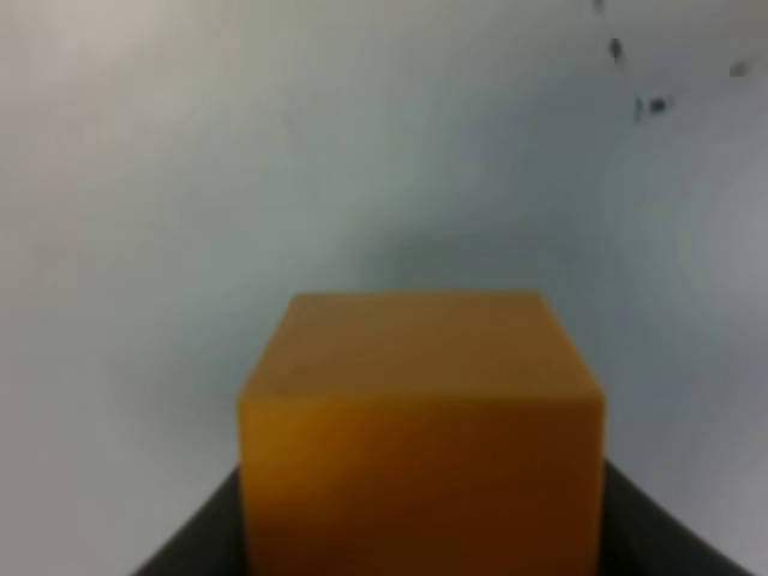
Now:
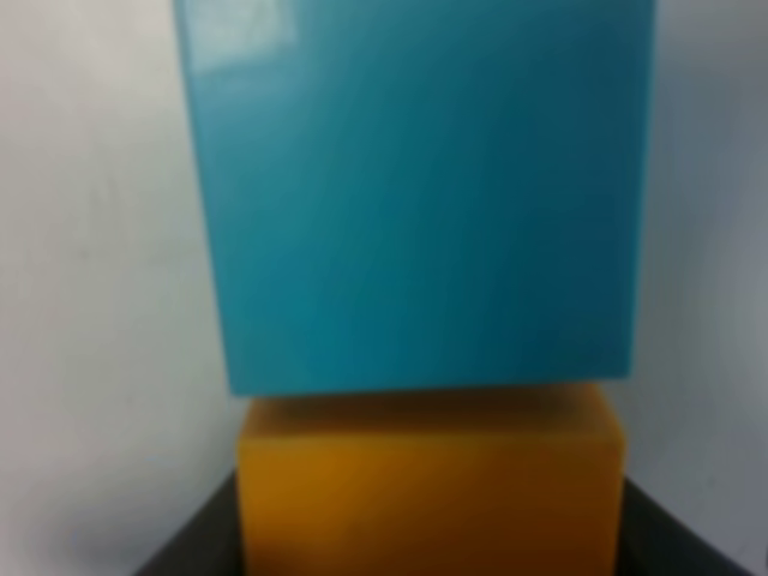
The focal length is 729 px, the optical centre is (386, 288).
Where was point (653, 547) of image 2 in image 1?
on the gripper
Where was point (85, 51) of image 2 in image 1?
out of view
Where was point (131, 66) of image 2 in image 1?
out of view
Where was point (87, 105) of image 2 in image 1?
out of view
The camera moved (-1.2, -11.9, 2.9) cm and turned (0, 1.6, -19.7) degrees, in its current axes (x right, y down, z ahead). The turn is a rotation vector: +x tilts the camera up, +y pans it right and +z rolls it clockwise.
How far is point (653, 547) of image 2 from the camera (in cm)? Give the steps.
Match in image 1: it moves with the camera, so can't triangulate
Depth ≈ 10.7 cm
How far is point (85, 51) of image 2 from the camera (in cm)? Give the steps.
Match in image 1: out of view, so can't triangulate
Depth ≈ 10.5 cm
